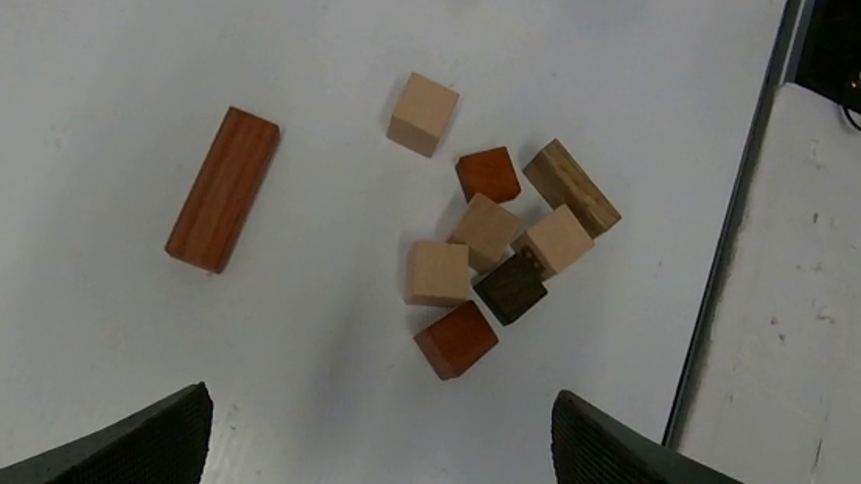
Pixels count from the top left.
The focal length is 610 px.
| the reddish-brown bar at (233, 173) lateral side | left |
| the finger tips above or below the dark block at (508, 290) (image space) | below |
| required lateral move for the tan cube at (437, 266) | right |
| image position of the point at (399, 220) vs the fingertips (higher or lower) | higher |
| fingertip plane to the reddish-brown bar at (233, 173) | 19.2cm |
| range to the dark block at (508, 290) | 34.5cm |
